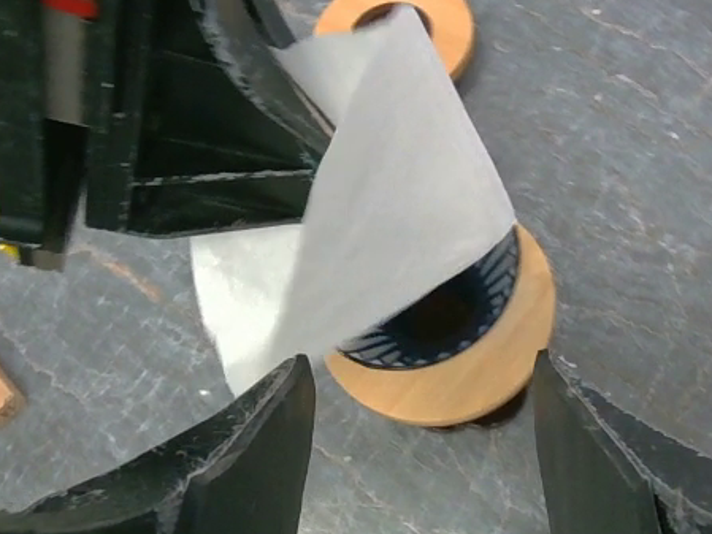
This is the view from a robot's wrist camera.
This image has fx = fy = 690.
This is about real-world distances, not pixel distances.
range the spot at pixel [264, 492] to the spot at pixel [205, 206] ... 10.3 centimeters.
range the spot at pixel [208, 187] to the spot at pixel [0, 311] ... 38.9 centimeters.
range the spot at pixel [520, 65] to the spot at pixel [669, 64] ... 10.6 centimeters.
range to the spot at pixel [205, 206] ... 19.2 centimeters.
